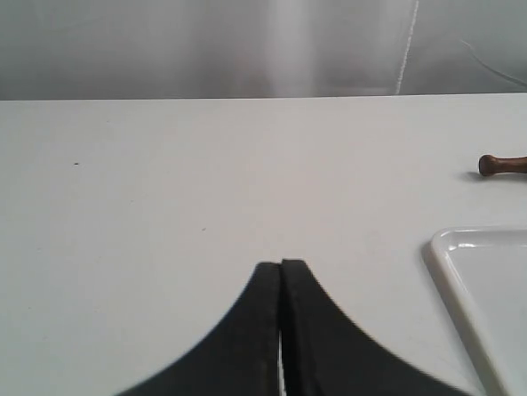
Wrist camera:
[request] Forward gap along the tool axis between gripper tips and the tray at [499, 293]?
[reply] 19 centimetres
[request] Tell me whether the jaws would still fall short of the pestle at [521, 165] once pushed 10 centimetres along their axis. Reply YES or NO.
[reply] YES
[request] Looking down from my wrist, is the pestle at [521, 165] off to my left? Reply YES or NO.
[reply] NO
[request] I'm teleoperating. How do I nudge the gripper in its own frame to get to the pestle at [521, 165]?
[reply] 26 centimetres right; 6 centimetres down; 34 centimetres forward
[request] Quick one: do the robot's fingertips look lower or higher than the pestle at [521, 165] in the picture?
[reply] lower
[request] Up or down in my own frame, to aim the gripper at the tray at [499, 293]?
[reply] down
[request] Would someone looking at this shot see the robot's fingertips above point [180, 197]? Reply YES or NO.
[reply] NO
